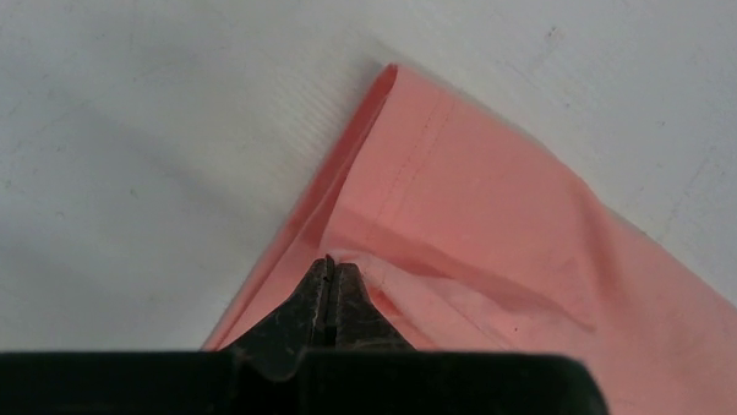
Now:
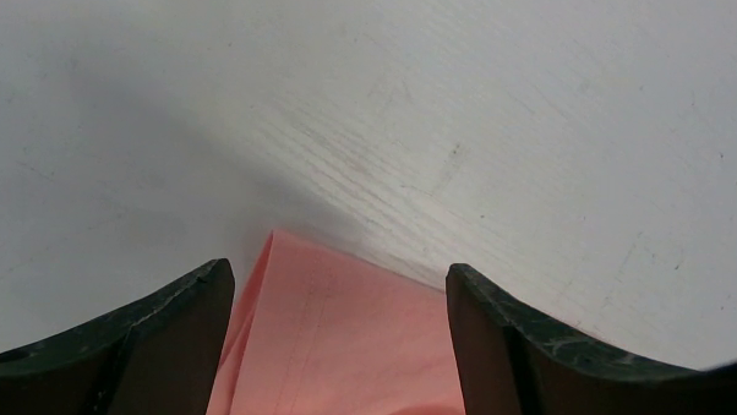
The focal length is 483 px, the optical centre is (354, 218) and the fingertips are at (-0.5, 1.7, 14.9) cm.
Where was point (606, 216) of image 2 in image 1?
[683, 125]
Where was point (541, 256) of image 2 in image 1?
[618, 156]
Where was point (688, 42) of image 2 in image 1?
out of view
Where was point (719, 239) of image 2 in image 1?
out of view
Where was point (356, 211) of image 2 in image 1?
[457, 71]
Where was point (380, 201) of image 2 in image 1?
[477, 70]
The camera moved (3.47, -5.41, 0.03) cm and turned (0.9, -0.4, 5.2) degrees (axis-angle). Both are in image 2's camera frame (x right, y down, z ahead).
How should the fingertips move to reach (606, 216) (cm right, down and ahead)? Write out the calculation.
In image 1: (683, 125)
Lens distortion: small
Without the rotation = (683, 125) rotated by (-0.9, 0.4, -5.2) degrees = (677, 103)
Shift in y = 103 − 216 = -113 px
Pixels from centre = 103 − 218 = -115 px
Depth = (focal length × move down − pixels from centre × move ahead) / shift = (483 × (-5.41) − (-115) × 0.03) / (-113) = (-2613.03 − (-3.45)) / (-113) = -2609.58 / (-113) = 23.1 cm
Right of the camera = (x − centre x) × depth / focal length = (606 − 354) × 23.1 / 483 = 12.1 cm
Down from the camera = (y − centre y) × depth / focal length = (216 − 218) × 23.1 / 483 = -0.1 cm
From the fingertips = (right, down, depth) − fingertips = (12.1, -0.1, 23.1) − (-0.5, 1.7, 14.9) = (12.6, -1.8, 8.2) cm
Between the fingers? no
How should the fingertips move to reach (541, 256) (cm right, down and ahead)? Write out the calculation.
In image 1: (618, 156)
Lens distortion: small
Without the rotation = (618, 156) rotated by (-0.9, 0.4, -5.2) degrees = (615, 140)
Shift in y = 140 − 256 = -116 px
Pixels from centre = 140 − 218 = -78 px
Depth = (focal length × move down − pixels from centre × move ahead) / shift = (483 × (-5.41) − (-78) × 0.03) / (-116) = (-2613.03 − (-2.34)) / (-116) = -2610.69 / (-116) = 22.5 cm
Right of the camera = (x − centre x) × depth / focal length = (541 − 354) × 22.5 / 483 = 8.7 cm
Down from the camera = (y − centre y) × depth / focal length = (256 − 218) × 22.5 / 483 = 1.8 cm
From the fingertips = (right, down, depth) − fingertips = (8.7, 1.8, 22.5) − (-0.5, 1.7, 14.9) = (9.2, 0.1, 7.6) cm
Between the fingers? no
